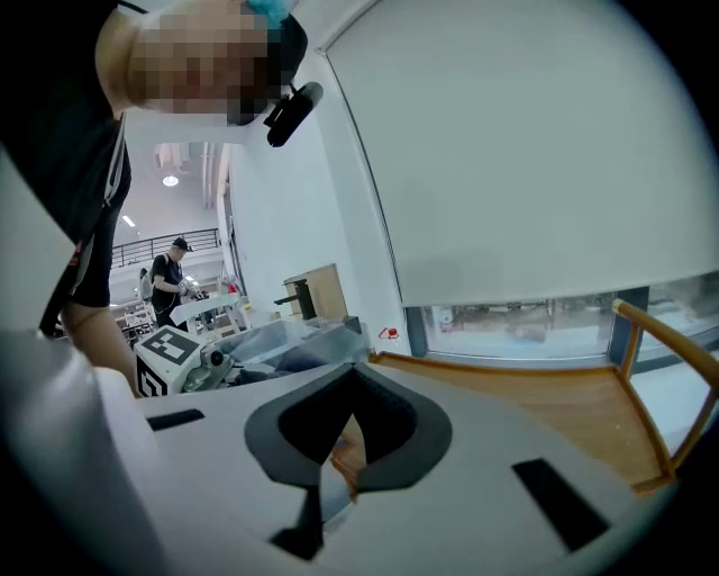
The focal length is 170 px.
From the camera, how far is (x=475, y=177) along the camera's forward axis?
43.9 centimetres

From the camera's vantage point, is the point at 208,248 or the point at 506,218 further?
the point at 208,248

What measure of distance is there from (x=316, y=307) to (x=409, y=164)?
729mm

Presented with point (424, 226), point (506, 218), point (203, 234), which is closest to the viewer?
point (506, 218)

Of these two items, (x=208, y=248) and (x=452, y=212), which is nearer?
(x=452, y=212)

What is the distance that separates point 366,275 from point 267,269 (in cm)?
94.6

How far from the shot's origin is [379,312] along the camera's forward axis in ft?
2.143

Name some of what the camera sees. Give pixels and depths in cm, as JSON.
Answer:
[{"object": "red sticker", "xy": [388, 334], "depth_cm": 64.2}]

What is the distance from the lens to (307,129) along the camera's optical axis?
0.611m

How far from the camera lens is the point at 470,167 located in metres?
0.440

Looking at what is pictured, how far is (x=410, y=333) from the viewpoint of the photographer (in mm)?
772

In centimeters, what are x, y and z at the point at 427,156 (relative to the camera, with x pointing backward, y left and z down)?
(-52.2, -25.8, -46.9)

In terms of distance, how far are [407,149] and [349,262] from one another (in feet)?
1.688

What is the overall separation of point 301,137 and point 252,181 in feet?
3.099

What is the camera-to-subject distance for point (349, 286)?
61.5cm

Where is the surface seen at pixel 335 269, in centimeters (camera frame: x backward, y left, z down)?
(-64.0, 8.7, -5.1)

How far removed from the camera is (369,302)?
24.53 inches

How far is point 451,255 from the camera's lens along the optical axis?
1.846ft
